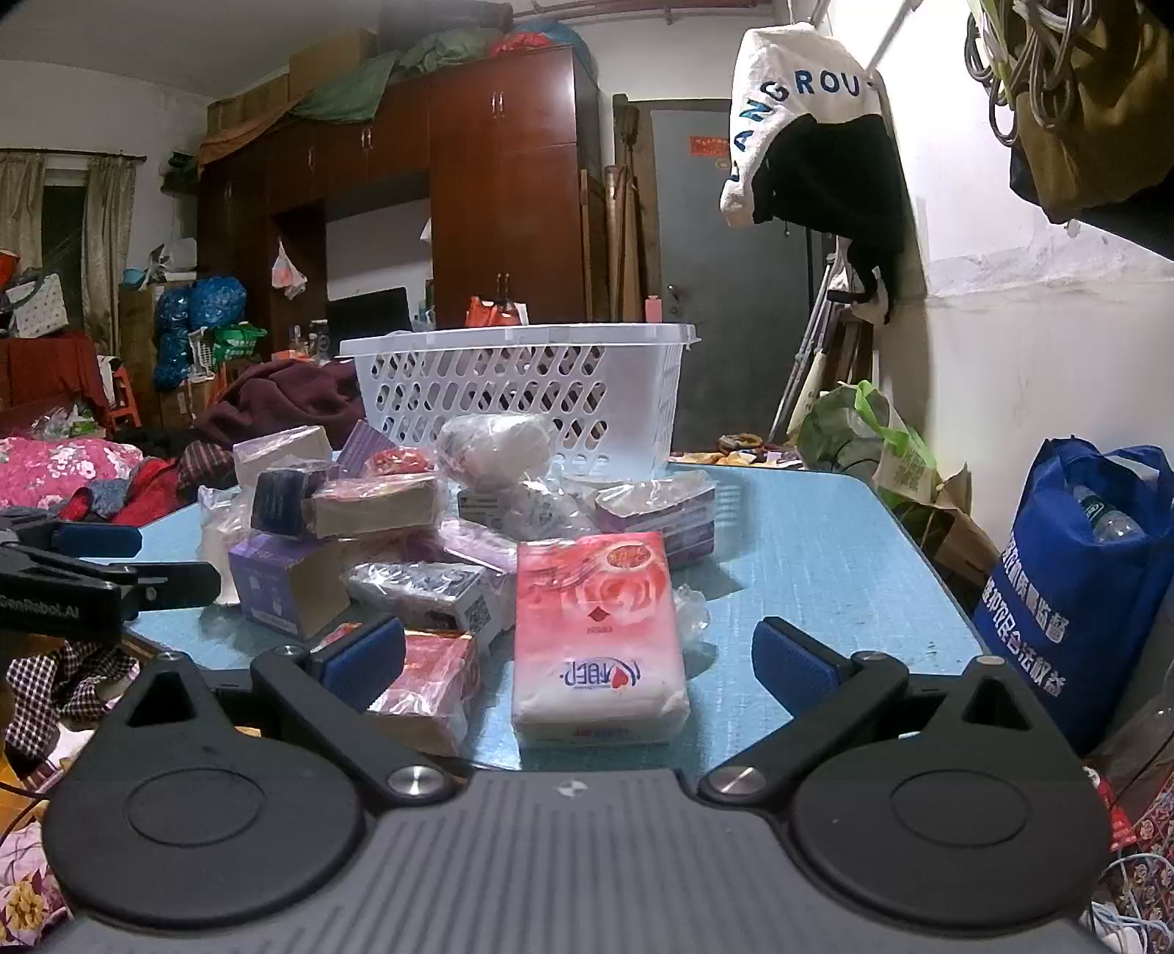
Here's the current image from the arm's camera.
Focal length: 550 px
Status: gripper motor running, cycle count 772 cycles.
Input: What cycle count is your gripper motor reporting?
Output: My gripper motor is reporting 772 cycles.
Input: Is the pink tissue pack @ (595, 639)'s width under 10 centimetres? (Y/N)
Output: Y.
Input: Please tell me whether the brown wardrobe @ (500, 191) or the pink tissue pack @ (595, 639) is farther from the camera. Answer in a sentence.
Output: Looking at the brown wardrobe @ (500, 191) and the pink tissue pack @ (595, 639), the one further back is the brown wardrobe.
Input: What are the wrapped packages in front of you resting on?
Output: A light blue tabletop
Input: How far is the red packet @ (434, 683) from me, looking through this camera? Roughly is fine. Answer in a sentence.
Output: In camera coordinates, the red packet @ (434, 683) has a depth of 16 centimetres.
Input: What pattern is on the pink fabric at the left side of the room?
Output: White flowers
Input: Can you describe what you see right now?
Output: My gripper is in front of a blue table holding tissue packs and other wrapped packages, with a white plastic basket behind them in a cluttered room.
